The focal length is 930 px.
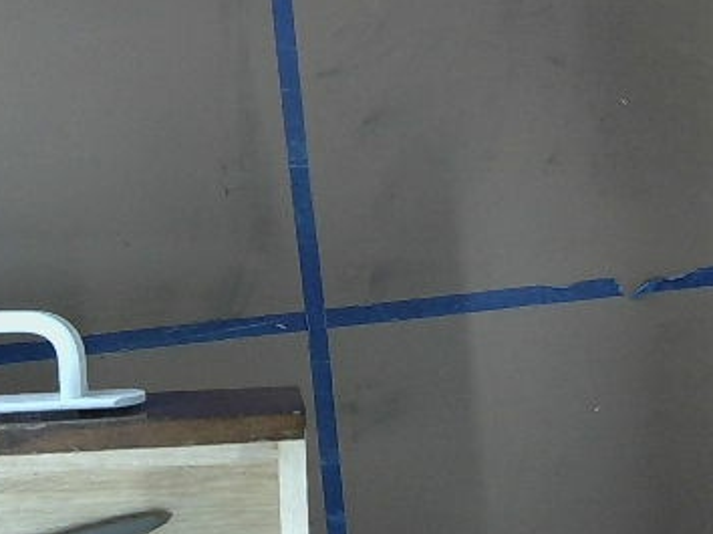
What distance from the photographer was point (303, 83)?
1.506ft

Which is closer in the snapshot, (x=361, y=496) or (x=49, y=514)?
(x=49, y=514)

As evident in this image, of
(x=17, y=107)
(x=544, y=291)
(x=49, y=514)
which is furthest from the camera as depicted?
(x=544, y=291)

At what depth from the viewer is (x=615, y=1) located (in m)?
0.468

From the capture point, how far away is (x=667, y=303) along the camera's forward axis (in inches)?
19.14

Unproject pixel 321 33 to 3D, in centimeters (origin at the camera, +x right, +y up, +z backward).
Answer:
(-1.7, 11.5, -45.7)

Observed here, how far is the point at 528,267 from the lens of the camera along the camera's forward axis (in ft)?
1.569

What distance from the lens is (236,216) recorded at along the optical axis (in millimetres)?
463

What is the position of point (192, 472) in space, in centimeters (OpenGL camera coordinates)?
(-6.1, -7.7, -34.5)

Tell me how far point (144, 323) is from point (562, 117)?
234 mm

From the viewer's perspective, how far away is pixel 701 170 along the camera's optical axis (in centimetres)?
48.1

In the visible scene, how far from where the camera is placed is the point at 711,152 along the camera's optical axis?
480mm

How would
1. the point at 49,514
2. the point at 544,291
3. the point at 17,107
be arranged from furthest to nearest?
1. the point at 544,291
2. the point at 17,107
3. the point at 49,514

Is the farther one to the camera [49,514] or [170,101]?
[170,101]

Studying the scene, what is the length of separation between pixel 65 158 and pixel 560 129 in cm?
24.7

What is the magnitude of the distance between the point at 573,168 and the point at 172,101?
0.665ft

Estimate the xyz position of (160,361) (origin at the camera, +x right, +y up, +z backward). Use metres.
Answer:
(-0.100, -0.048, -0.467)

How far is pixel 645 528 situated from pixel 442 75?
25.9 centimetres

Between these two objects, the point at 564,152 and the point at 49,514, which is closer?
the point at 49,514

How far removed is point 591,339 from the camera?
1.590ft

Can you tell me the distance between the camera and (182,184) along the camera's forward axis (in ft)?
1.505

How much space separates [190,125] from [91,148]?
5.0cm

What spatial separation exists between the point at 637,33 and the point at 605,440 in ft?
0.680
